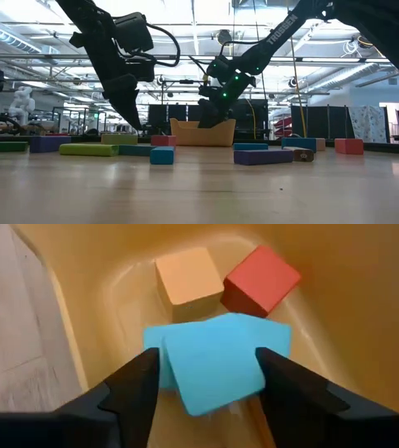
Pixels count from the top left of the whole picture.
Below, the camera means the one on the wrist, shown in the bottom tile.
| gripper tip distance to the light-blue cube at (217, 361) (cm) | 1.0 |
